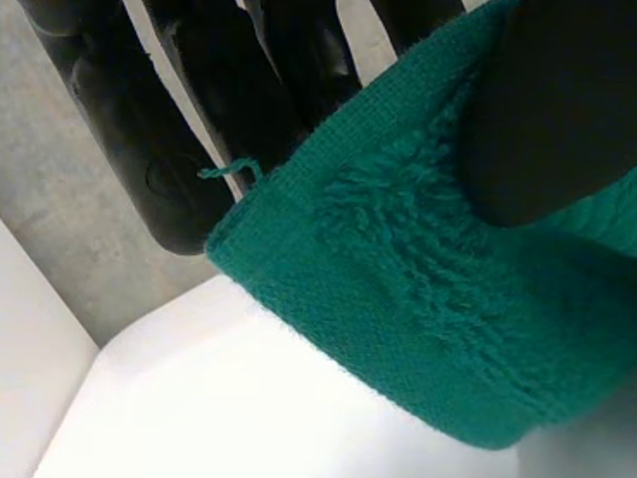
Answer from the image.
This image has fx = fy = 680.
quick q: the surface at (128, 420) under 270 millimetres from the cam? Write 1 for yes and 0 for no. 0
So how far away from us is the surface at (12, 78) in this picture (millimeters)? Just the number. 629
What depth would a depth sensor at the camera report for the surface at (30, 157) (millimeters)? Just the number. 650
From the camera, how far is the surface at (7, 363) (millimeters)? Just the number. 543
